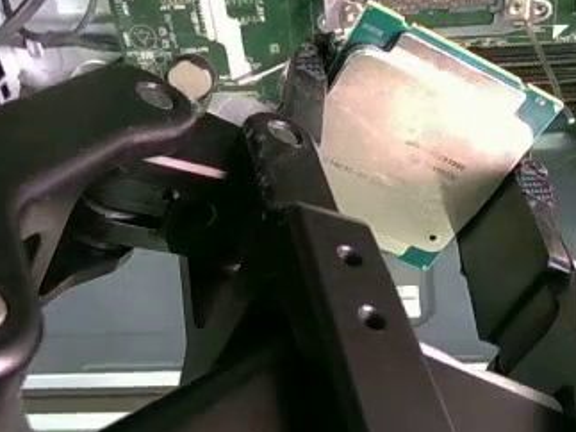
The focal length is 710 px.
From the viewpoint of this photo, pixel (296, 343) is 0.081 m away.
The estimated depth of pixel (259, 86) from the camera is 0.335 m.
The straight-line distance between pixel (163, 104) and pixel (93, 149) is 0.018 m.
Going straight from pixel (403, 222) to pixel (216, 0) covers 0.140 m.
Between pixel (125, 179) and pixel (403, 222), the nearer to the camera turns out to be pixel (125, 179).
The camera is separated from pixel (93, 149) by 0.092 m.
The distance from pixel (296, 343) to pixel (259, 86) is 0.266 m.
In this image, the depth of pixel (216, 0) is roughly 0.259 m.
